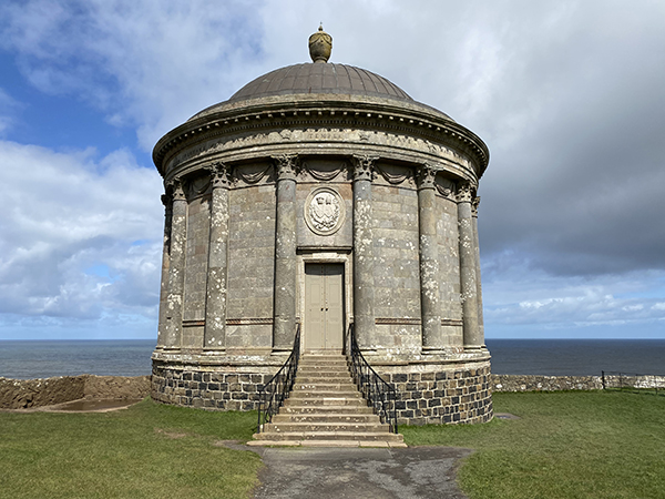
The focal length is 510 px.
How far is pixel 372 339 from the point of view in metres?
13.9

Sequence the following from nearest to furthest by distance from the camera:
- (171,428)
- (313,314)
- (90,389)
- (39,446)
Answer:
1. (39,446)
2. (171,428)
3. (313,314)
4. (90,389)

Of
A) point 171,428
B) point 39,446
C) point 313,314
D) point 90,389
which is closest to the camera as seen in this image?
point 39,446

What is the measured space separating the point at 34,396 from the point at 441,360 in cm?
1239

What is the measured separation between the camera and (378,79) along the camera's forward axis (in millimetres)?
19000

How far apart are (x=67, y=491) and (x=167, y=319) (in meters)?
9.79

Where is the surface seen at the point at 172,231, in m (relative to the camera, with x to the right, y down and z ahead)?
(-5.26, -0.60, 16.67)

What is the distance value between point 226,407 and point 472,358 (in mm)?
7372

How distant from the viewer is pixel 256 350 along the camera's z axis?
14.3 m

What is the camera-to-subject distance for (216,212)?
598 inches

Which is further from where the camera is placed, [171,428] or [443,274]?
[443,274]

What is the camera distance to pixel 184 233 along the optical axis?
54.3 feet

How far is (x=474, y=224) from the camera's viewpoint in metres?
18.5

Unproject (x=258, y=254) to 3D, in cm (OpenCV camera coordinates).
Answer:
(-216, 15, 1486)

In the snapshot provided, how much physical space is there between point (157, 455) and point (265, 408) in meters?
4.33

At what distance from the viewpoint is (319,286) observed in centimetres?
1484

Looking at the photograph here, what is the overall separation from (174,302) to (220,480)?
31.1ft

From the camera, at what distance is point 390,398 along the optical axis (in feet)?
43.2

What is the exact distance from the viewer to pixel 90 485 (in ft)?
22.7

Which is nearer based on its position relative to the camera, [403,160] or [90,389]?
[403,160]

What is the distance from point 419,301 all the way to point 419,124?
5262 millimetres

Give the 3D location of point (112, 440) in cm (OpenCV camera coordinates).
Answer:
(-431, 374, 993)

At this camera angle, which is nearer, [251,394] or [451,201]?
[251,394]
